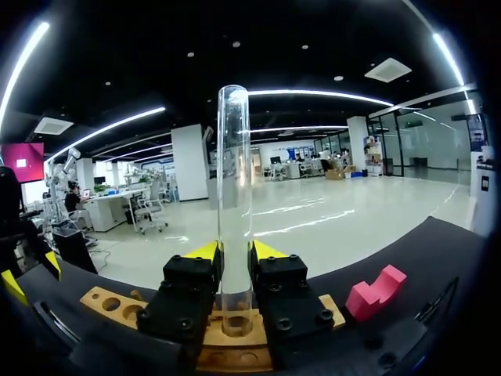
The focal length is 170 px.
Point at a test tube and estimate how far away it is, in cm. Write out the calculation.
Position in the image: (233, 136)
Edges: (217, 211), (251, 210)
Size in the image = sqrt((251 - 217)^2 + (211 - 210)^2) = 34 px
Actual size ≈ 2.1 cm
Depth = focal length * actual size / size in the image = 170 * 2.1 / 34 = 10.5 cm
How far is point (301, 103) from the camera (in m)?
4.157
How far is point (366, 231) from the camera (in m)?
1.662
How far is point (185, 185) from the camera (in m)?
4.927
